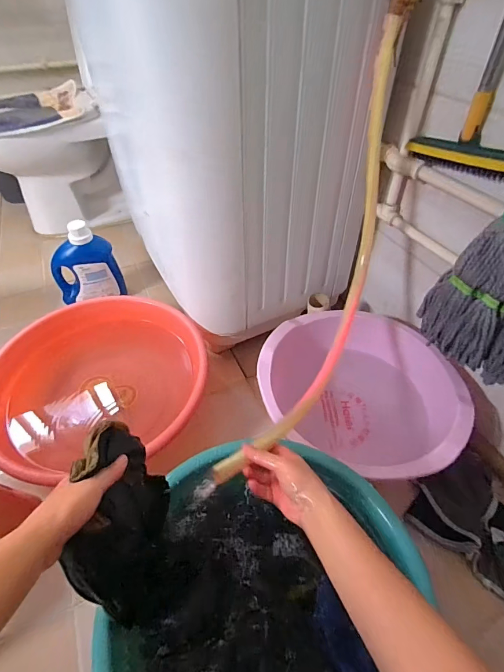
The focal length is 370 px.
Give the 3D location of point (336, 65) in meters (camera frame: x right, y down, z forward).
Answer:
(0.132, -0.425, 0.558)

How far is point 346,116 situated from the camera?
62.8 centimetres

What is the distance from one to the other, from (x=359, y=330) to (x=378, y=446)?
0.26 meters

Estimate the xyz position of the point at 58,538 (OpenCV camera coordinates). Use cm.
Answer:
(-17.0, 17.6, 32.5)

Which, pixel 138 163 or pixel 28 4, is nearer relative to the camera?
pixel 138 163

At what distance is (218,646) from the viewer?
48.9 centimetres

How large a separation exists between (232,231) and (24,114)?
97.8cm

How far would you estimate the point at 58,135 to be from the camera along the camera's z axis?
120.5 centimetres

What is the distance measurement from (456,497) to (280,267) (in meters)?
0.56

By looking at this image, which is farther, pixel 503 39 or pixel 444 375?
pixel 444 375

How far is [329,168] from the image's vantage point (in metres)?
0.69

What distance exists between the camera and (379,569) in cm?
37.7

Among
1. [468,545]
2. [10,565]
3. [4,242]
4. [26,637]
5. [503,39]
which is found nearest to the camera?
[10,565]

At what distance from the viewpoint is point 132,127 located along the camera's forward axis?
0.72 m

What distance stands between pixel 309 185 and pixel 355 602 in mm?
636

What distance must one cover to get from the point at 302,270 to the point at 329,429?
14.35 inches

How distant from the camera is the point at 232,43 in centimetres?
47.6

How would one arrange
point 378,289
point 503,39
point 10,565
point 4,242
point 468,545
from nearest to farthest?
point 10,565 → point 503,39 → point 468,545 → point 378,289 → point 4,242

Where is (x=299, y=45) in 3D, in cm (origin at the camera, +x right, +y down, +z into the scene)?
(6.9, -42.2, 51.2)

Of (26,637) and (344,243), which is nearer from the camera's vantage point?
(26,637)

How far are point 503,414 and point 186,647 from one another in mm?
756

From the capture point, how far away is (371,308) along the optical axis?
1.02 metres

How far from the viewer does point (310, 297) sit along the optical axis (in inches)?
35.24
